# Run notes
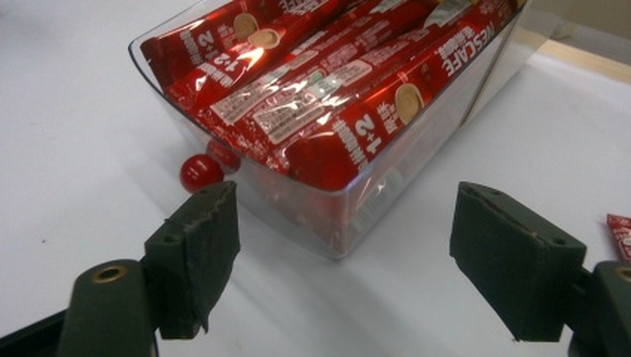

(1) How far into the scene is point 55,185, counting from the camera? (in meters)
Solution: I'd say 0.163 metres.
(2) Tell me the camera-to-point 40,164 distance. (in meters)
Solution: Depth: 0.172 metres.
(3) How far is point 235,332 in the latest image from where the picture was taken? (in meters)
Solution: 0.124 metres from the camera.
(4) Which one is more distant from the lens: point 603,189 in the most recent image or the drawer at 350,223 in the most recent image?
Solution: Point 603,189 in the most recent image lies farther out.
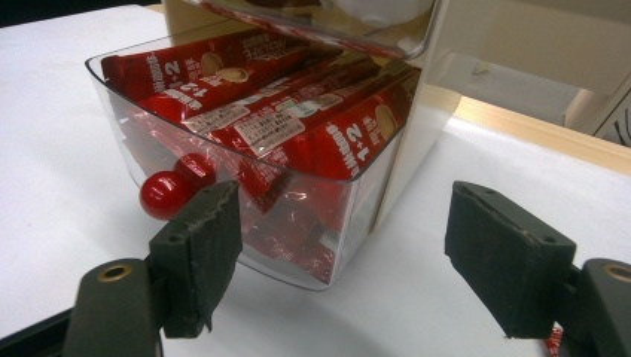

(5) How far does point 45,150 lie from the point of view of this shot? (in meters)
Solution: About 0.209 metres.
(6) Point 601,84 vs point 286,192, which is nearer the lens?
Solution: Pretty sure it's point 286,192.
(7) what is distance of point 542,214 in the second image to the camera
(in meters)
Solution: 0.203 metres from the camera.
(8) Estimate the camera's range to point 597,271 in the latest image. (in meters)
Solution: 0.061 metres.
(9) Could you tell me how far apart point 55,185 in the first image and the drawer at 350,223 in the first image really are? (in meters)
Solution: Just about 0.151 metres.
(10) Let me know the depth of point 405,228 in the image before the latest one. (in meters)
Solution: 0.158 metres, roughly.
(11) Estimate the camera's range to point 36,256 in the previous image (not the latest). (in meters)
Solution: Around 0.139 metres.
